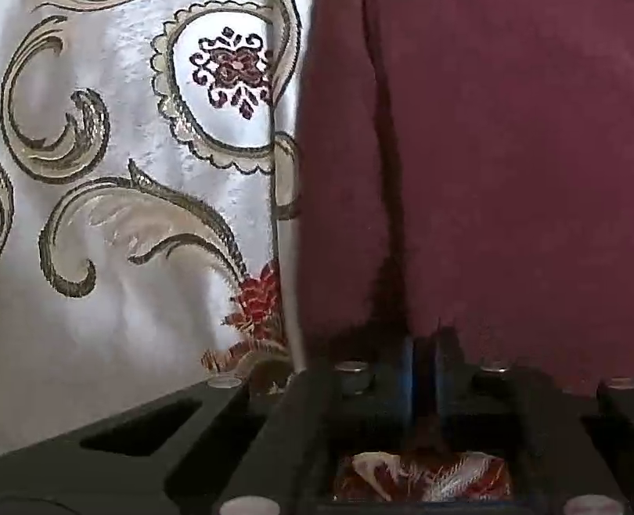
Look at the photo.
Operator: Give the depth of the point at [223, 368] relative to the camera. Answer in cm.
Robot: 18.2 centimetres.
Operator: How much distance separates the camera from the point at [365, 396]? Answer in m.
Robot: 0.106 metres.
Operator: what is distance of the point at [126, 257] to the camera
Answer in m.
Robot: 0.189 metres.
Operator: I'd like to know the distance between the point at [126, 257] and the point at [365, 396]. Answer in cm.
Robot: 11.3 centimetres.
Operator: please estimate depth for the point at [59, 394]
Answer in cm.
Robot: 17.0 centimetres.
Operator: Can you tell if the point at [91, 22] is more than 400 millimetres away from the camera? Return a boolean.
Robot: False
